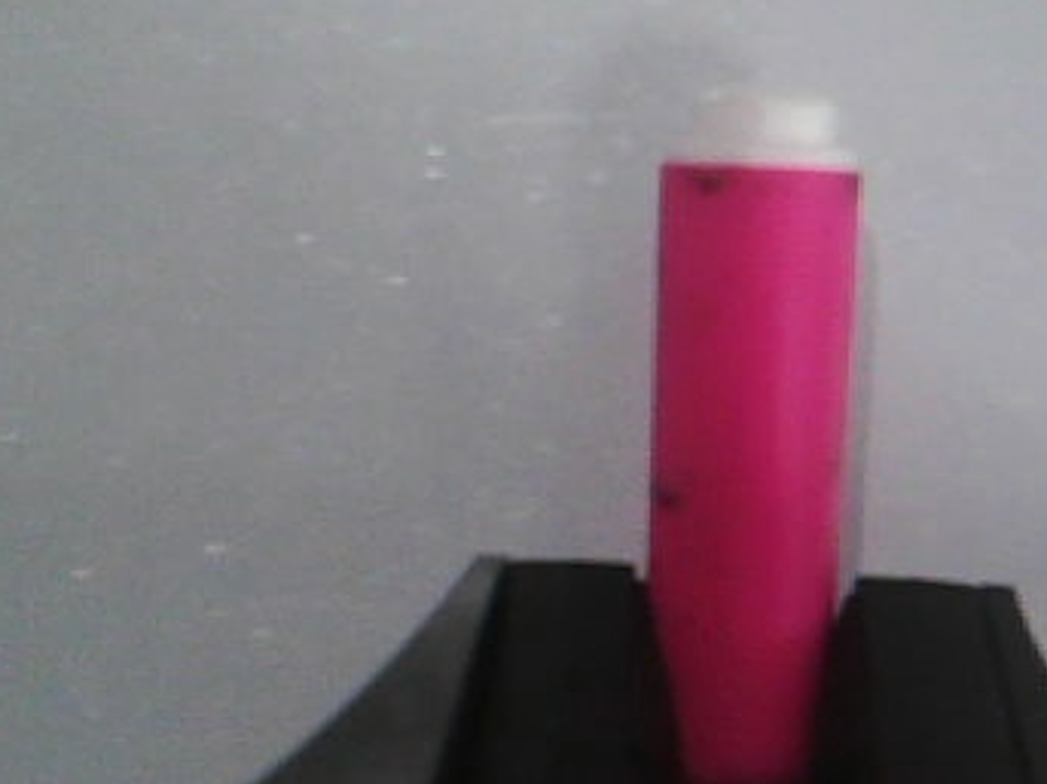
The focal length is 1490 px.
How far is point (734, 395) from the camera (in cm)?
10.5
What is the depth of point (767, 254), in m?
0.10
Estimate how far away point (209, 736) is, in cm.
14.9
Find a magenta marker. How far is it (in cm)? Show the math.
Pixel: (758, 202)
Edges: (658, 624), (826, 632)
Size in the image = √((826 - 658)² + (632 - 624)²) = 168 px
Actual size ≈ 1.2 cm
Depth = focal length · actual size / size in the image = 1490 · 1.2 / 168 = 10.6 cm
